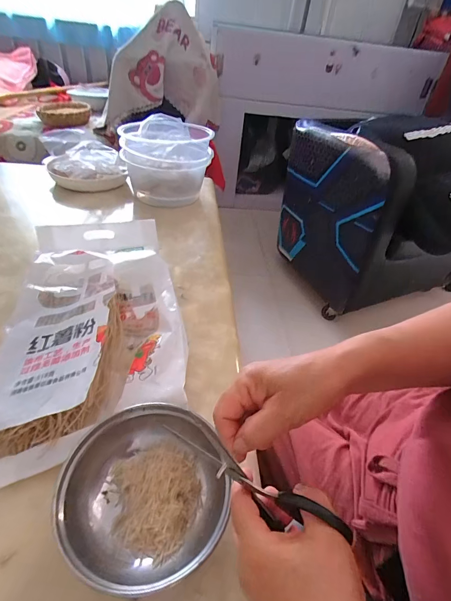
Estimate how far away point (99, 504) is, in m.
0.28
